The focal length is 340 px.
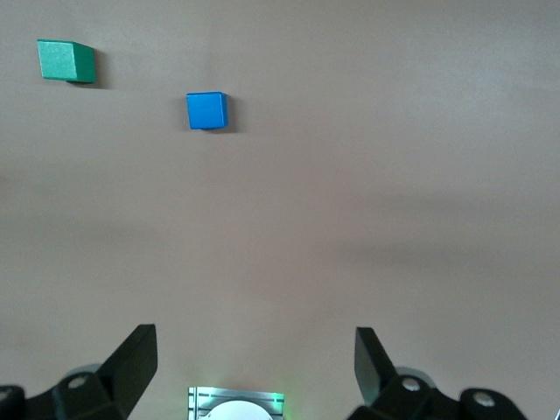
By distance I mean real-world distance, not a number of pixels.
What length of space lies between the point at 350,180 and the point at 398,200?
9.0 cm

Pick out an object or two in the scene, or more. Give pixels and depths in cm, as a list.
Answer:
- blue cube [207, 110]: 48.3 cm
- green cube [66, 60]: 46.1 cm

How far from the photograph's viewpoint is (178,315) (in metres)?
0.637

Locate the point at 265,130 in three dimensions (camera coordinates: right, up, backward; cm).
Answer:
(-2.6, 12.8, -53.7)

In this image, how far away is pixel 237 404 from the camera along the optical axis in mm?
672

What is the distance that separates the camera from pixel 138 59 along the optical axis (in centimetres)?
50.7

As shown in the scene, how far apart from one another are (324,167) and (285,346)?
35.6 centimetres

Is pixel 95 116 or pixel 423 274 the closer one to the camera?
pixel 95 116

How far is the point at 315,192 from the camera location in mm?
566

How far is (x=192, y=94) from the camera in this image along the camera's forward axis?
0.477 metres

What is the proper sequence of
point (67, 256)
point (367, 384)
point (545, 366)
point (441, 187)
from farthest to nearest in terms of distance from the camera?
point (545, 366) → point (67, 256) → point (441, 187) → point (367, 384)

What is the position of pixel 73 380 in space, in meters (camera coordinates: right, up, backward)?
(-0.066, -0.053, -0.106)

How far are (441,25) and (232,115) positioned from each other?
0.337 meters

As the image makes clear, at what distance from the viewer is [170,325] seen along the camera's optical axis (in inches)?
25.32

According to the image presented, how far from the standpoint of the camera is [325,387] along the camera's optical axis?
2.250 ft

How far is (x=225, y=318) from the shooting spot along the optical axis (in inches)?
25.12

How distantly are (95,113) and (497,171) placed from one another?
2.150 feet

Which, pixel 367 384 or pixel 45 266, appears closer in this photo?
pixel 367 384
